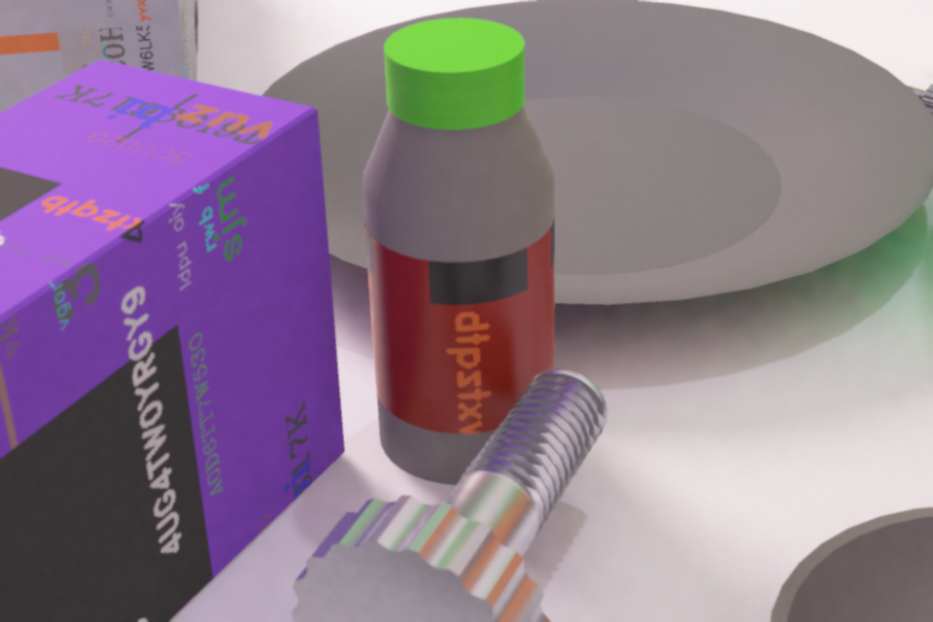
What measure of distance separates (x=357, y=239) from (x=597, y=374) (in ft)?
0.27

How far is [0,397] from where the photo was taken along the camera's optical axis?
0.935ft

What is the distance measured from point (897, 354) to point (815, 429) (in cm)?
4.2

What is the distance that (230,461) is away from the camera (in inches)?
13.96

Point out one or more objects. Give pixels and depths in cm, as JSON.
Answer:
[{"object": "plate", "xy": [665, 144], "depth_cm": 53.0}]

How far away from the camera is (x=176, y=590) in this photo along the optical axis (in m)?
0.35

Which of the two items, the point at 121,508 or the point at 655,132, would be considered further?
the point at 655,132

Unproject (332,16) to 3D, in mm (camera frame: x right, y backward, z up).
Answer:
(-52, -645, 115)

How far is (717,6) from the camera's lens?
643 mm

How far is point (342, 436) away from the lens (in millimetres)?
396

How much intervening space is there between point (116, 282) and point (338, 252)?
0.452 ft

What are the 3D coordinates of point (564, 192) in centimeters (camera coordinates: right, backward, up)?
(3.0, -50.4, 3.6)

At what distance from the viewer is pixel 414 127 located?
1.149 feet

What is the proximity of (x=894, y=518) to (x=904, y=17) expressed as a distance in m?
0.34

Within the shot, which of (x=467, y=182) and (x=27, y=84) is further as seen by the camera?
(x=27, y=84)

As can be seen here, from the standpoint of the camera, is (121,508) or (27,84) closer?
(121,508)

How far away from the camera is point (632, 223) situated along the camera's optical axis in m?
0.49

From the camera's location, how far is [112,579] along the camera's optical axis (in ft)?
1.07
